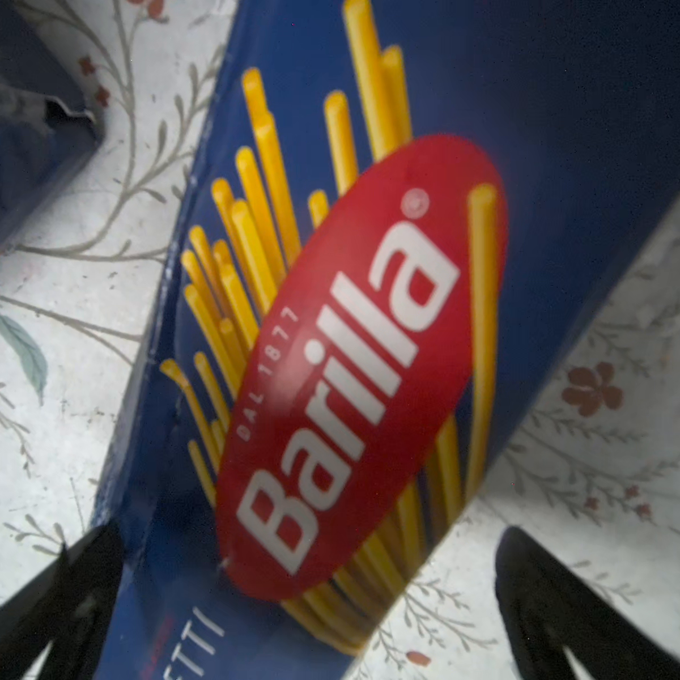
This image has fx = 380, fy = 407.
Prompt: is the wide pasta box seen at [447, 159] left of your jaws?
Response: No

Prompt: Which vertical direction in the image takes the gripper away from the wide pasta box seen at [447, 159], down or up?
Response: Down

